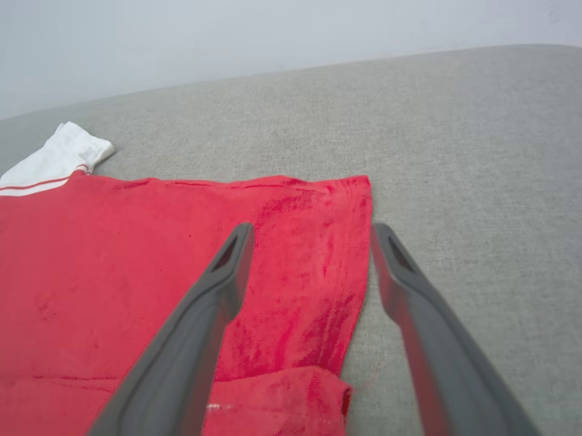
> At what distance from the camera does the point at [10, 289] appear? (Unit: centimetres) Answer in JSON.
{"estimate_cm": 24.1}
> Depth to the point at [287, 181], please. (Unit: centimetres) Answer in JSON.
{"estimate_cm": 24.9}
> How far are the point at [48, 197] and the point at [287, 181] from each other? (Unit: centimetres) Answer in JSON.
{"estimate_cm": 24.7}
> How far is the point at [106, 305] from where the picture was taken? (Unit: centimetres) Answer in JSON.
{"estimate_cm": 21.3}
